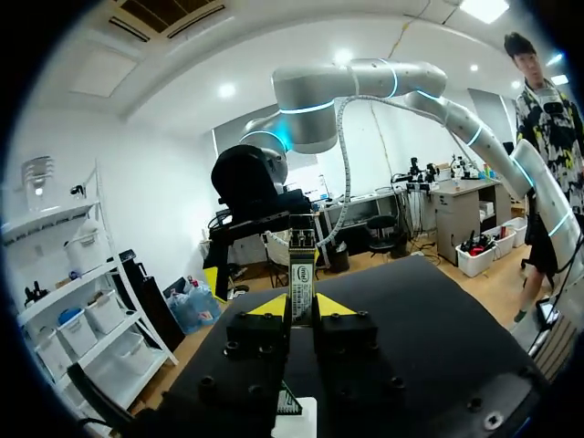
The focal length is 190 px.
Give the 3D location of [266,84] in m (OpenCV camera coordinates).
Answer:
(-0.437, -1.780, 1.966)

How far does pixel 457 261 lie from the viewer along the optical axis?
1371mm

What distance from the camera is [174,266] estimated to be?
1.98 metres

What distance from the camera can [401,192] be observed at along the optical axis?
7.354 ft

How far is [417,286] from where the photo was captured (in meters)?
0.41

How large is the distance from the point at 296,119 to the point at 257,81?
7.393ft

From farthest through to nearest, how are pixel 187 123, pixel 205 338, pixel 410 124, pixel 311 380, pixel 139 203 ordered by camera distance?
pixel 410 124, pixel 187 123, pixel 139 203, pixel 205 338, pixel 311 380

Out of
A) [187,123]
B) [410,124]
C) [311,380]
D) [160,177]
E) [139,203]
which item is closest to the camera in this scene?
[311,380]

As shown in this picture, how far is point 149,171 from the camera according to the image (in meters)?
1.78

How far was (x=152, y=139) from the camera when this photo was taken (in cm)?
182.5

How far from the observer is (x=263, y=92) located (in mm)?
2159

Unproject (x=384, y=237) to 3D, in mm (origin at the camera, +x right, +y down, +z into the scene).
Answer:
(942, 163, 2019)

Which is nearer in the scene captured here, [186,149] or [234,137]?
[186,149]

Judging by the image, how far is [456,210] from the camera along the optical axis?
52.32 inches

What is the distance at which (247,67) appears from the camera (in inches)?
57.75

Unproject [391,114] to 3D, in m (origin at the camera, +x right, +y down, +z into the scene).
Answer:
(1.468, -1.773, 2.519)

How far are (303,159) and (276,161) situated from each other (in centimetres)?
274.8

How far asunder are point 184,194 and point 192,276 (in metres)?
1.17

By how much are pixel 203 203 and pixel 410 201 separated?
3.18 m

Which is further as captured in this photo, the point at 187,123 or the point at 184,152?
the point at 184,152

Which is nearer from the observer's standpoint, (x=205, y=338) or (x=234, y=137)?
(x=205, y=338)

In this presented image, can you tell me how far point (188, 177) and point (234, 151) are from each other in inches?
116.45

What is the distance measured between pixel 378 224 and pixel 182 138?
3109 mm
